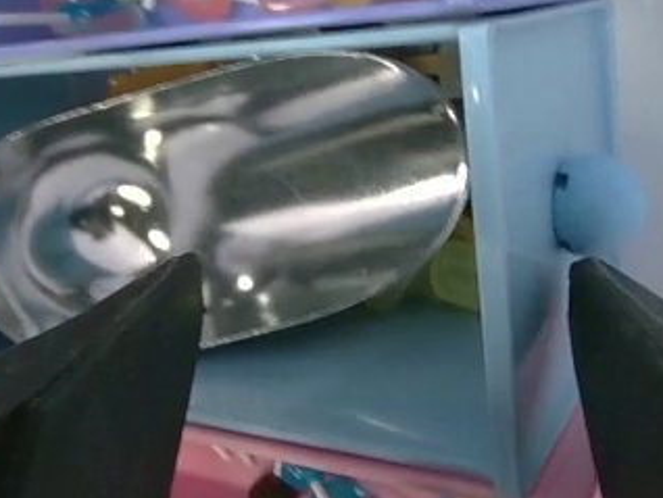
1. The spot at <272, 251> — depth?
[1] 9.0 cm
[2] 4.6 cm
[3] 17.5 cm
[3]
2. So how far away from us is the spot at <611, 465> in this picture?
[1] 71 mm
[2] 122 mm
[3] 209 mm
[2]
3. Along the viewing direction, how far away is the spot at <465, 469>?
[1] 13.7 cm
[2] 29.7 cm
[1]
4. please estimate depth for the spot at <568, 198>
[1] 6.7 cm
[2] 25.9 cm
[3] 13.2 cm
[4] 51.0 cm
[3]
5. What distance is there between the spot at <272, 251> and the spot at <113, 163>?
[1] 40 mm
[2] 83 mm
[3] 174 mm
[1]
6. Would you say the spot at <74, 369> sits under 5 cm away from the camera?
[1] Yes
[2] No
[2]
